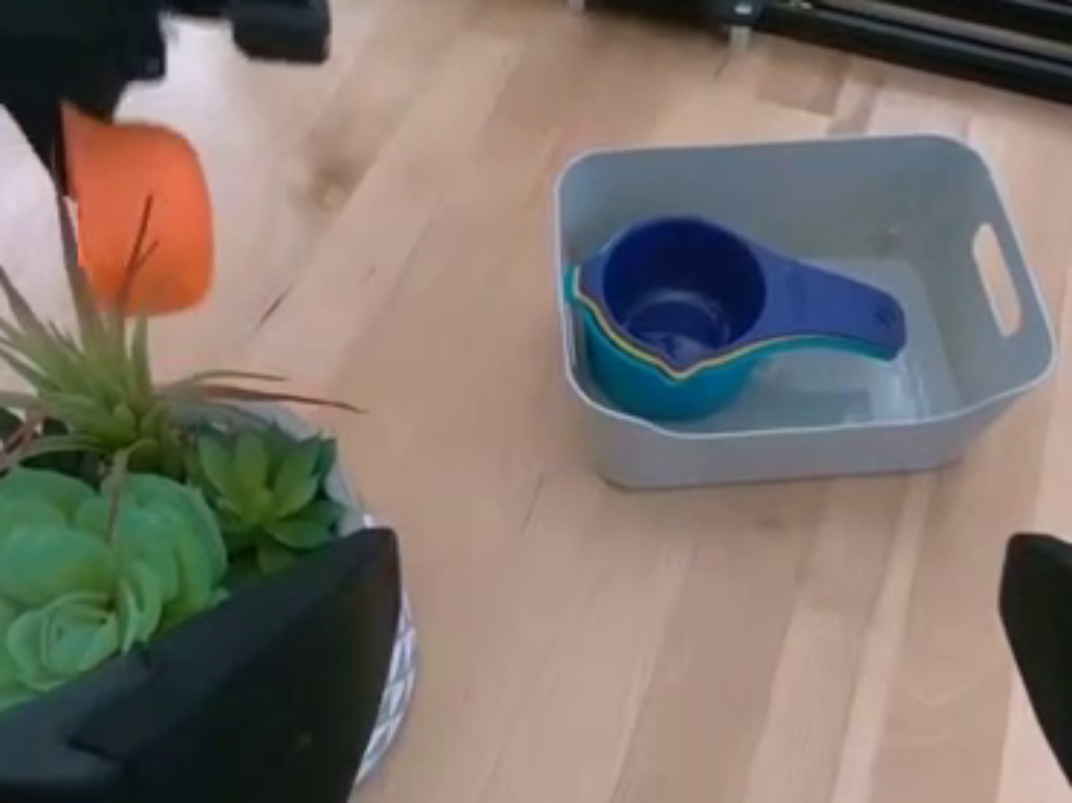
Input: What's the camera's distance to the purple cup at 694,287? Report lengths in centimeters. Round it.
Output: 44 cm
Input: Does the basket at 954,215 measure wider than 30 cm across? Answer yes or no.
Output: no
Input: Compute the depth of the basket at 954,215 in camera coordinates. Report lengths in centimeters. Round it.
Output: 45 cm
